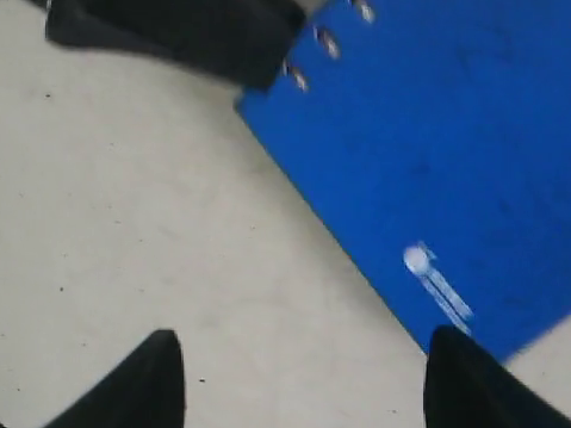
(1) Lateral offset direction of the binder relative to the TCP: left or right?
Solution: right
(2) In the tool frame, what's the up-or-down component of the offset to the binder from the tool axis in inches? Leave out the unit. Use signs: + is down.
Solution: -1.6
